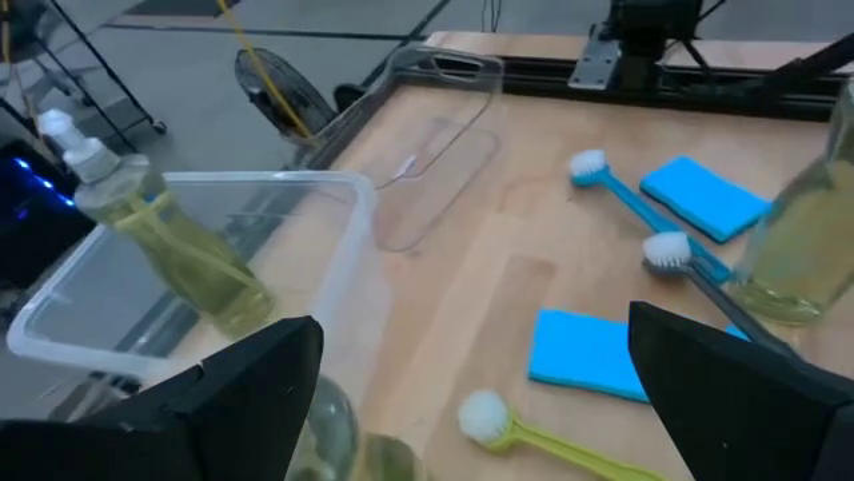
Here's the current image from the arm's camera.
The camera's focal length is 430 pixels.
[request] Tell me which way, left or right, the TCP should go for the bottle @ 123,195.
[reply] left
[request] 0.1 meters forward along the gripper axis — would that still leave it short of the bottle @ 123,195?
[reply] yes
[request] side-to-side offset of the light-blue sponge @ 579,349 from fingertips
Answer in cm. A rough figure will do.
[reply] 11 centimeters to the right
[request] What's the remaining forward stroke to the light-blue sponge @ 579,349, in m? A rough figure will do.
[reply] 0.21 meters
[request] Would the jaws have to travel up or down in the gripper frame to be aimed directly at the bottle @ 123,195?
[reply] down
